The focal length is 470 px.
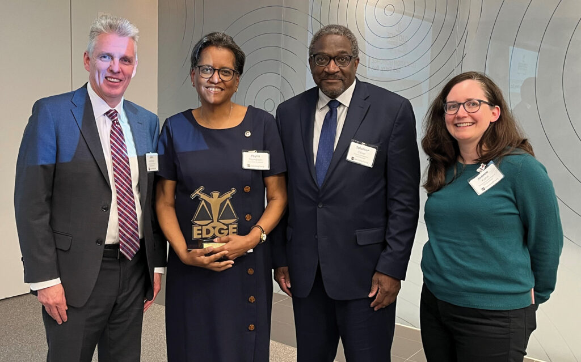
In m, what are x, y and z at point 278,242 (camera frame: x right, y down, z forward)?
(-0.06, 0.29, 2.26)

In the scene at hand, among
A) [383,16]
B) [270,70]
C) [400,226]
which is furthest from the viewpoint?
[270,70]

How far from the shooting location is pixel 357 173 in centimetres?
207

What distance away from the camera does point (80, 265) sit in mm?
1886

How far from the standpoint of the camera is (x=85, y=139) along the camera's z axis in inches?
74.7

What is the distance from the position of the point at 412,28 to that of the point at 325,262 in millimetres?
2562

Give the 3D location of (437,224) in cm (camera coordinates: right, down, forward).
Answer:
(58, 17, 184)

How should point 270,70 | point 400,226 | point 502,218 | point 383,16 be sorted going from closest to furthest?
1. point 502,218
2. point 400,226
3. point 383,16
4. point 270,70

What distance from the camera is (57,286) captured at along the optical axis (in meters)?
1.85

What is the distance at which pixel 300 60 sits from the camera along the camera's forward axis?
459 cm

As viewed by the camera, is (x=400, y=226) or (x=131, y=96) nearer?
(x=400, y=226)

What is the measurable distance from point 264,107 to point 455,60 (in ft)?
6.50

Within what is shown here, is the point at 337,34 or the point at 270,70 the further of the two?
the point at 270,70

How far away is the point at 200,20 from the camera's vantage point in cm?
536

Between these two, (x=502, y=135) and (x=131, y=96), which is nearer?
(x=502, y=135)

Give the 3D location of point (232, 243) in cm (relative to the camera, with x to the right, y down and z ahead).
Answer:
(-25, 27, 201)

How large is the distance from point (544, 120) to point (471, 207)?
1.97 metres

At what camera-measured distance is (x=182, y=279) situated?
2.13 metres

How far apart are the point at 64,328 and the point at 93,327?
111mm

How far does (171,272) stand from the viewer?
2.15m

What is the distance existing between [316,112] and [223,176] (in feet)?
1.80

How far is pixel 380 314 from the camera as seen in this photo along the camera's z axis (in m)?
2.15

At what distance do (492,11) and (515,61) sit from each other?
1.39 ft
